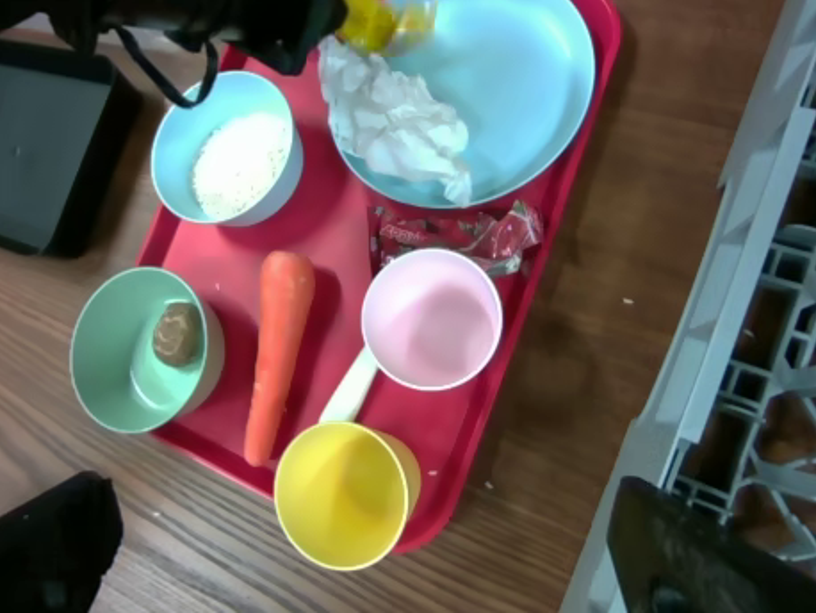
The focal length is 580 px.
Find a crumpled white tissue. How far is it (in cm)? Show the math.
Pixel: (399, 106)
Opposite edges: (323, 95), (466, 146)
Size in pixels = √((466 − 323)² + (146 − 95)²) = 152 px
Actual size ≈ 11.0 cm
Distance from the camera = focal length × actual size ÷ size in pixels = 580 × 11.0 ÷ 152 = 42.0 cm
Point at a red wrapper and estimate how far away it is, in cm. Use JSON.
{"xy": [453, 236], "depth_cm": 38.0}
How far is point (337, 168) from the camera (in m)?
0.440
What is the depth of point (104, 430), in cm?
46.5
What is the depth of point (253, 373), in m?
0.429
